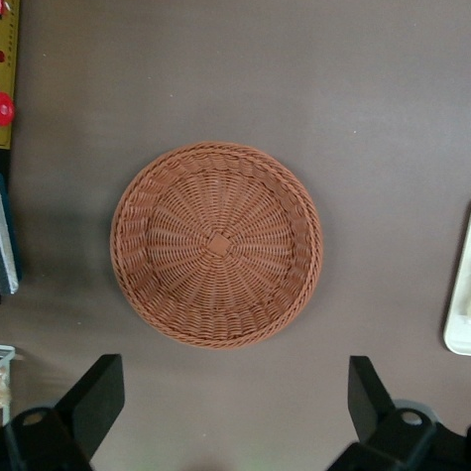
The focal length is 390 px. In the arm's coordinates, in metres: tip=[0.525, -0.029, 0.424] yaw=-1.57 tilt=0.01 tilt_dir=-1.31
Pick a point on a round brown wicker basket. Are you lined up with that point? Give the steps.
Round brown wicker basket: pixel (217, 233)
Spot straight below the gripper: (255, 228)
Offset right in the image ≈ -0.056 m
Offset up in the image ≈ -0.007 m
Image right, in the arm's axes = (cos(yaw), sin(yaw)) = (cos(-1.57), sin(-1.57)) = (0.001, -1.000)
Image up, in the arm's axes = (-sin(yaw), cos(yaw)) = (1.000, 0.001)
Move = offset right × image right + offset up × image up = -0.056 × (0.001, -1.000) + (-0.007) × (1.000, 0.001) = (-0.007, 0.056) m
Target = tip + move = (0.525, -0.029) + (-0.007, 0.056) = (0.518, 0.027) m
Distance to move = √((-0.007)² + 0.056²) = 0.056 m
Lined up (within 0.02 m)? 0.056 ≥ 0.02, so no
